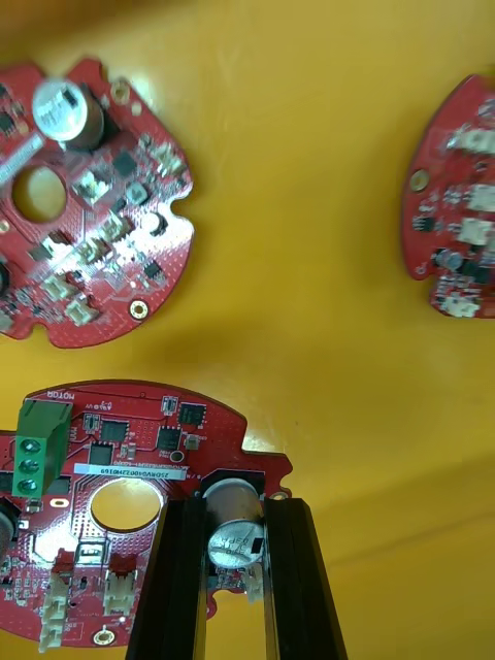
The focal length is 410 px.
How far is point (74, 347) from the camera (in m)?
0.145
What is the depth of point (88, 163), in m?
0.130
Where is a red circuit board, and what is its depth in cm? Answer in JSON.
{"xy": [141, 269], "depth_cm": 13.7}
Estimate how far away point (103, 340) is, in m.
0.144
